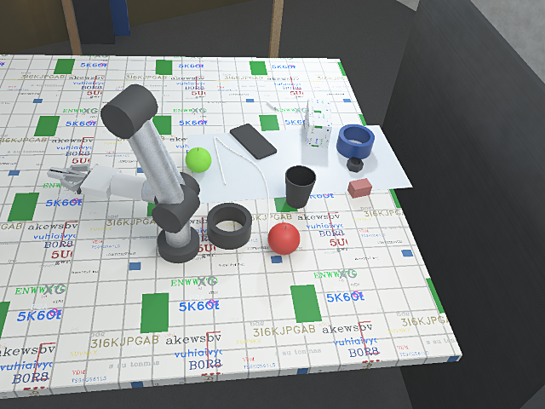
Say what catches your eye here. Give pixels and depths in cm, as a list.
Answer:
- nut (354,164): 137.3 cm
- phone (253,141): 142.4 cm
- cup (295,192): 121.7 cm

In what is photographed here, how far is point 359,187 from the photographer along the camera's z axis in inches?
51.06

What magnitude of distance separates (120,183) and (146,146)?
0.208 m

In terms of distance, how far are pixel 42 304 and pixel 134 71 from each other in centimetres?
88.1

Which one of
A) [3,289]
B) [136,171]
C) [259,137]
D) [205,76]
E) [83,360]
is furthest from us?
[205,76]

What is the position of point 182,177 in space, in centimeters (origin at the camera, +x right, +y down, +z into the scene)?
(-19.5, -5.8, 110.9)

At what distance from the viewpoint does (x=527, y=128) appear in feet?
3.840

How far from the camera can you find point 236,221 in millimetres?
1219

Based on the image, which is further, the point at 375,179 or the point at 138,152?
the point at 375,179

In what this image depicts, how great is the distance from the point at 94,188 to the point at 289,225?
0.433 m

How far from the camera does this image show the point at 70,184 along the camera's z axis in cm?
112.7

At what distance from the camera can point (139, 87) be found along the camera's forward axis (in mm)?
922

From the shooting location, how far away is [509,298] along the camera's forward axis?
4.127 ft

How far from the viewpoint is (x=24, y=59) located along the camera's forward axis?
1.631 m

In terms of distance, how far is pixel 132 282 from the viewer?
107.5 centimetres

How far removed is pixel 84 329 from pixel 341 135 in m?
0.819

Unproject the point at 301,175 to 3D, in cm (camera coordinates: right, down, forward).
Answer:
(7.3, -7.1, 126.5)

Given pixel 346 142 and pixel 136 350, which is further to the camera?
pixel 346 142
